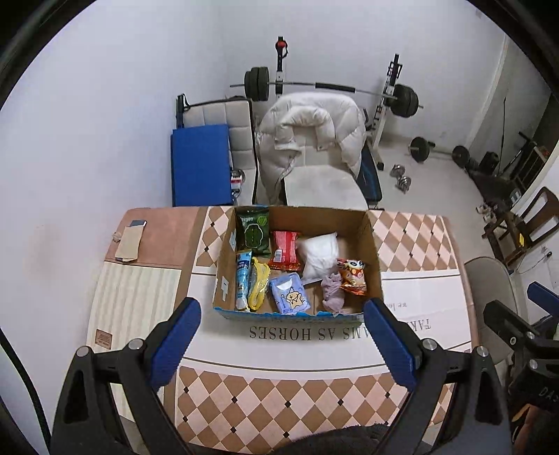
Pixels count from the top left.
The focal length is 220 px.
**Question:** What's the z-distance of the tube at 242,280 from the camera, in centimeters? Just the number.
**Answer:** 47.4

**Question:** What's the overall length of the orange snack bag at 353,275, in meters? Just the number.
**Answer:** 0.075

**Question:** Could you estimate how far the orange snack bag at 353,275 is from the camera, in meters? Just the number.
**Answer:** 0.420

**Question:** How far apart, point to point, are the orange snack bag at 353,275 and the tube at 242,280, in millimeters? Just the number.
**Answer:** 243

